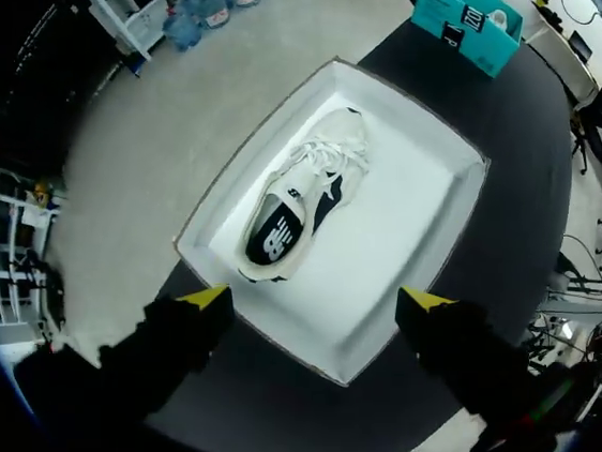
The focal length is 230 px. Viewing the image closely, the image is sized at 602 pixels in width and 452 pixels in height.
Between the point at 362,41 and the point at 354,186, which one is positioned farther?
the point at 362,41

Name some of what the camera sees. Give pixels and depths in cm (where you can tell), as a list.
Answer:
- teal box [467,29]
- white shoebox [435,239]: 30.2 cm
- sneaker [300,211]: 24.8 cm

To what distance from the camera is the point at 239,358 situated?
0.35 m

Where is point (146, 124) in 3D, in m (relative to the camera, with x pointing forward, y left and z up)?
(1.340, 1.241, 0.769)

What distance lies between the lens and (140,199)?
1.29 metres

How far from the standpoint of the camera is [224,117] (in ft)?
4.12

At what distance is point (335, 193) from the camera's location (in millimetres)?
305

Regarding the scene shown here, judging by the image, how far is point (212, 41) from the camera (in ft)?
4.44

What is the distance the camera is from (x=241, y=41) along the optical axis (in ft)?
4.32

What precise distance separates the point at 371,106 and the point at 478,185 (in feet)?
0.74

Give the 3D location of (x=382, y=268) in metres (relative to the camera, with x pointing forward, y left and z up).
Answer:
(0.339, -0.130, -0.069)

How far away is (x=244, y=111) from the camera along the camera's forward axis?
124.3 cm

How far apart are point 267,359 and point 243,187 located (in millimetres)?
297

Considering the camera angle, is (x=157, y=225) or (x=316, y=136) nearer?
(x=316, y=136)

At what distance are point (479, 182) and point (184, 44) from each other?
2258 mm

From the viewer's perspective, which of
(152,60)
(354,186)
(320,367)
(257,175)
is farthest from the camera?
(152,60)

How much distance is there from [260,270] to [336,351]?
0.654 feet

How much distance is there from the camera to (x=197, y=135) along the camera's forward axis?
49.89 inches
